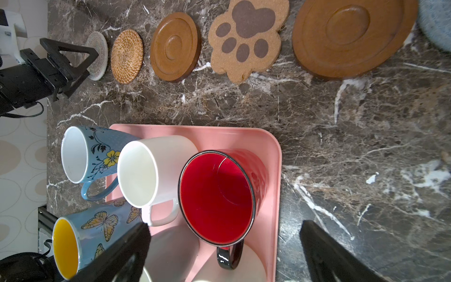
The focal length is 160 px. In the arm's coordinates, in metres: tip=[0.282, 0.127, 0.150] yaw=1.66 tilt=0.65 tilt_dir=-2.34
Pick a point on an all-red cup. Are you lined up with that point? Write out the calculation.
All-red cup: at (217, 195)
Where the gripper would land if it went straight down: (249, 201)
Error right in the picture ≈ -0.067 m
Error up in the picture ≈ -0.022 m (measured parallel to the ground, though from here the point appears above the landing spot)
Picture right, in the arm's axes = (cos(yaw), sin(yaw)) = (cos(1.66), sin(1.66)) = (-0.089, 0.996)
Picture up, in the arm's axes = (-sin(yaw), cos(yaw)) = (-0.996, -0.089)
Move = error right × picture right + error up × picture up = -0.067 × (-0.089, 0.996) + (-0.022) × (-0.996, -0.089) = (0.028, -0.065) m
New position = tip + move = (0.282, 0.127) + (0.028, -0.065) = (0.310, 0.062) m
Distance to move = √(0.028² + (-0.065)²) = 0.071 m
Lined up (within 0.02 m)? 0.071 ≥ 0.02, so no
